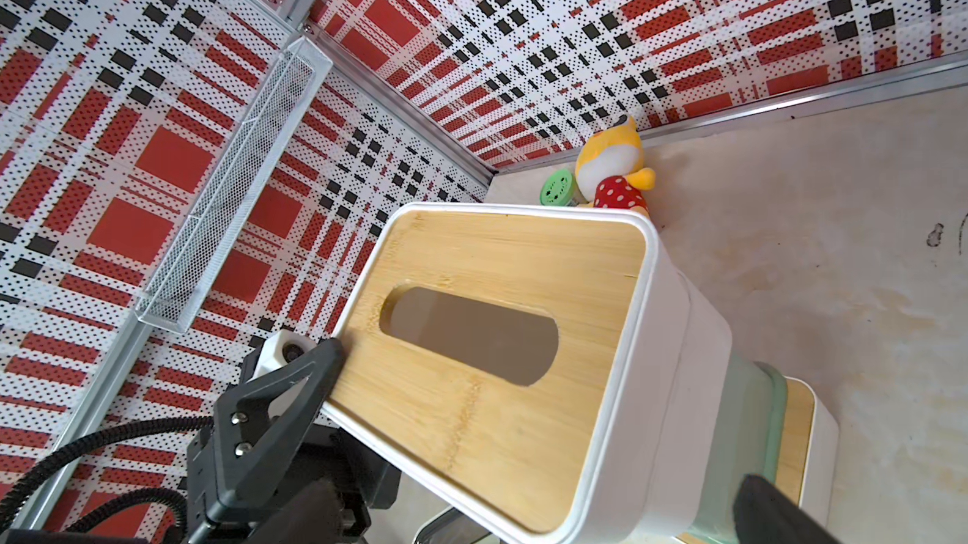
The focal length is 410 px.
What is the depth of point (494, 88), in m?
0.725
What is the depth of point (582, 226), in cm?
18.5
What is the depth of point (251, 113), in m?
0.672
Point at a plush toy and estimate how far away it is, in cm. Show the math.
Pixel: (610, 158)
Edges: (578, 156), (643, 166)
Size in pixels = √((643 - 578)² + (166 - 156)²) = 66 px
Physical size ≈ 9.3 cm
Depth = focal length × physical size / size in pixels = 410 × 9.3 / 66 = 57.8 cm
